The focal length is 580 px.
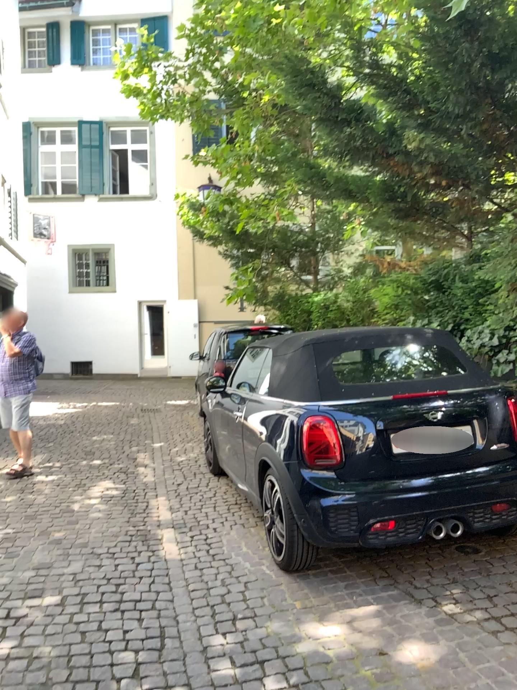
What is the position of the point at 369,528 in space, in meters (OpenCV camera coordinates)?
(0.59, 1.01, 3.13)

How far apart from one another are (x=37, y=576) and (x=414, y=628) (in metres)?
2.17

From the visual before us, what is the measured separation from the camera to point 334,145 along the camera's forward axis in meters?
4.98

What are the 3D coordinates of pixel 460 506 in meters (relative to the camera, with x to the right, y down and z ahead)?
(1.12, 0.91, 3.22)

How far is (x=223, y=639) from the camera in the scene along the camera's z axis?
270 cm

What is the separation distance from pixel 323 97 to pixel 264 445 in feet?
10.1

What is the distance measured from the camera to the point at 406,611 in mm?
2859

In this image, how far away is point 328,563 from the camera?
3508 mm

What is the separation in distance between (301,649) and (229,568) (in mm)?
1025

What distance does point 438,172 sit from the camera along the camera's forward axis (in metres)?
4.84

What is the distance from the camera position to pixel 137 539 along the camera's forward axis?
4023 mm

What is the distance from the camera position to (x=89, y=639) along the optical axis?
107 inches

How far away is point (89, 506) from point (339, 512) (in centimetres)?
246

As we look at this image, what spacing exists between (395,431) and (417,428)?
0.14m

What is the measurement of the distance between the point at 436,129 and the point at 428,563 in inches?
131

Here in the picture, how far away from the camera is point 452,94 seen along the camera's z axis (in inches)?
165

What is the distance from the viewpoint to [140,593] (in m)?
3.22

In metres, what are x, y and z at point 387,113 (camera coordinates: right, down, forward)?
(1.03, -1.85, 4.64)
